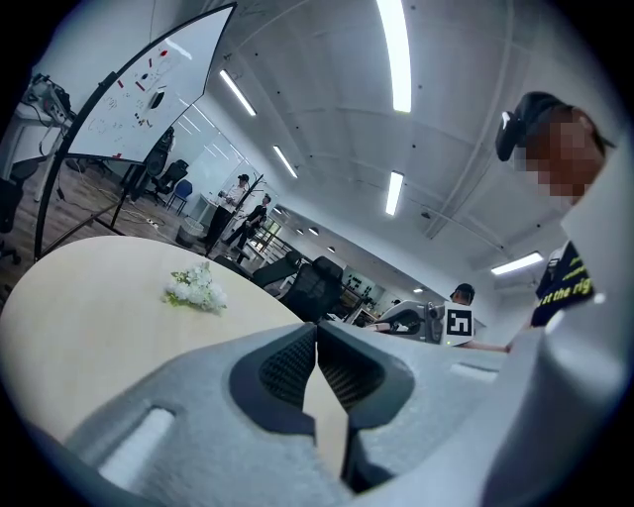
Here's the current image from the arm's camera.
Question: How far is the spot at (360, 202) from where the picture was taken? Report lengths in feet.
Answer: 15.2

Question: Camera distance of the spot at (356, 172)? Report lengths in feet.
Answer: 12.7

Question: Which one's nearer, the spot at (436, 237) or the spot at (196, 163)?
Answer: spot at (196, 163)

Question: please estimate depth for the spot at (285, 282)
Report lengths in feet.
Answer: 12.9

Question: Let me know the depth of the spot at (243, 124). Report lengths in feet.
Answer: 10.7

Question: Tell me the distance from the camera to the spot at (409, 217). Report lengths in feet.
Answer: 12.6

Question: Judging from the image, how far is the spot at (360, 202) from the spot at (356, 172)? Report lengths in feet.
Answer: 3.4

Question: How far is the spot at (285, 282) to the spot at (409, 217)? Report lengths in feet.
Answer: 12.9

